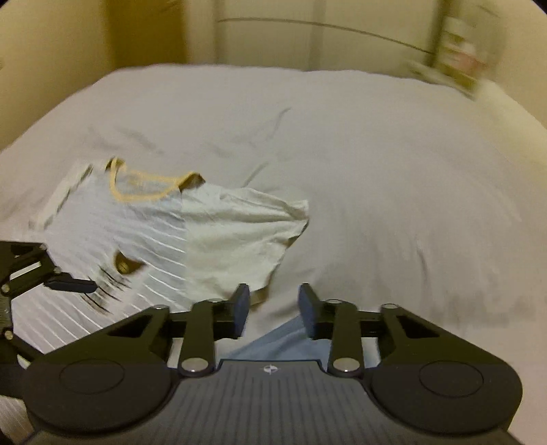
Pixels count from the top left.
1. 3000 mm — is the surface at <300, 17> closer than that to the camera?
yes
2. Which of these is closer to the viewer: the surface at <205, 265> or the surface at <187, 129>?
the surface at <205, 265>
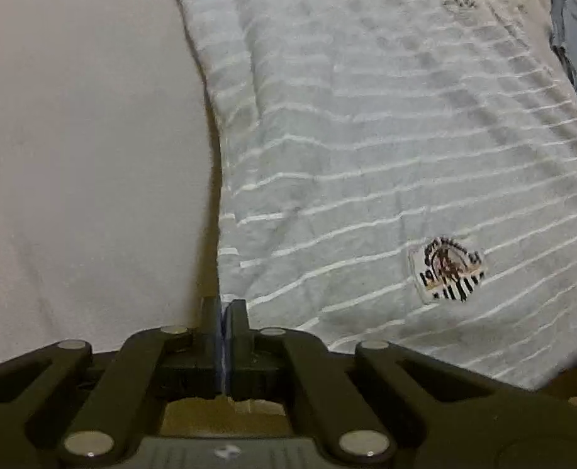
3. 400 mm — is the surface at <47, 105> closer than that to the camera?
yes
4. Which of these is closer to the viewer: the surface at <280, 194> or the surface at <110, 419>?
the surface at <110, 419>
